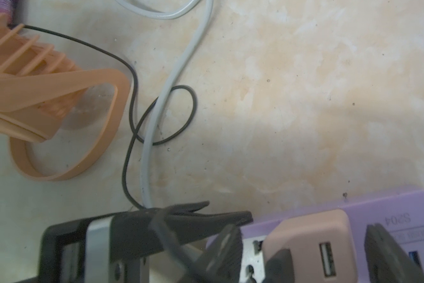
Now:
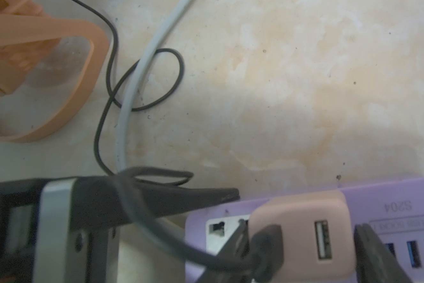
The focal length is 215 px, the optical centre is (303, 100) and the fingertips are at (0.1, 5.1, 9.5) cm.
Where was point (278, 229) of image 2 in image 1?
[288, 252]
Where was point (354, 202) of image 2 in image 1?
[356, 218]
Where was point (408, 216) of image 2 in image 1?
[408, 228]
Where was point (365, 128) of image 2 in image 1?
[366, 145]
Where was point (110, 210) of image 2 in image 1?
[145, 242]
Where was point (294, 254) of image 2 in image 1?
[305, 274]
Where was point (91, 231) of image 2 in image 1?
[127, 261]
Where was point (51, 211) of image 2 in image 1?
[95, 247]
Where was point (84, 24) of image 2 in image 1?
[109, 72]
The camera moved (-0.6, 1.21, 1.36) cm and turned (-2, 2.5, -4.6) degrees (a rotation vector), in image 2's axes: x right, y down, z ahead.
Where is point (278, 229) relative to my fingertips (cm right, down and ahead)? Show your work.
Match in image 1: (288, 252)
Lens distortion: small, but non-square pixels can throw off triangulation
Depth by eye ≈ 8.3 cm
Right of the camera ≈ -0.9 cm
Down from the camera ≈ 4.6 cm
Offset = (right, down, depth) - fingertips = (-0.9, 4.6, 8.3) - (0.1, 5.1, 9.5) = (-1.0, -0.5, -1.2) cm
Between the fingers? yes
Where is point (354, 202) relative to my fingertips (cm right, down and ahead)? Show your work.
Match in image 1: (356, 218)
Lens distortion: small, but non-square pixels can throw off triangulation
Depth by eye ≈ 12.1 cm
Right of the camera ≈ 2.9 cm
Down from the camera ≈ 5.3 cm
Offset = (right, down, depth) - fingertips = (2.9, 5.3, 12.1) - (0.1, 5.1, 9.5) = (2.8, 0.2, 2.6) cm
Between the fingers? no
